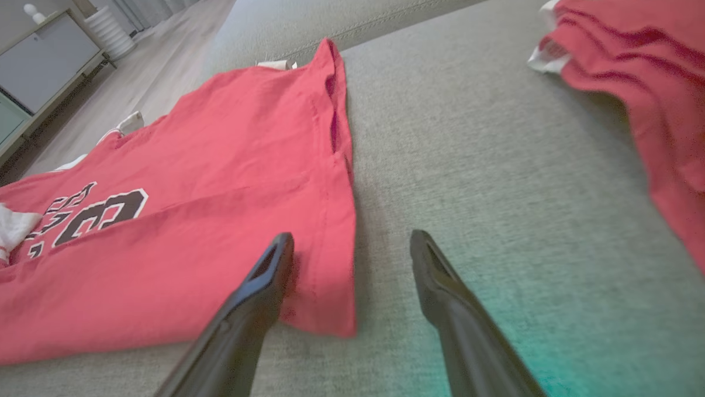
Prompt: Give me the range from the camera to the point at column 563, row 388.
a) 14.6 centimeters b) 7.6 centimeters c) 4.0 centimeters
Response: b) 7.6 centimeters

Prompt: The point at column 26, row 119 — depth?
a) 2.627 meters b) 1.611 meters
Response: b) 1.611 meters

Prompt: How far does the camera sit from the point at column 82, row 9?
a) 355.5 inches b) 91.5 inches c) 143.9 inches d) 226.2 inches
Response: b) 91.5 inches

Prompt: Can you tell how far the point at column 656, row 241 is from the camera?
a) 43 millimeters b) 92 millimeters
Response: b) 92 millimeters

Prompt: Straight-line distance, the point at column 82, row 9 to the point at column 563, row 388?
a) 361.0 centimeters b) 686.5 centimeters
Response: a) 361.0 centimeters

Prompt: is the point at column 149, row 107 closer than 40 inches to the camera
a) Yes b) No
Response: b) No

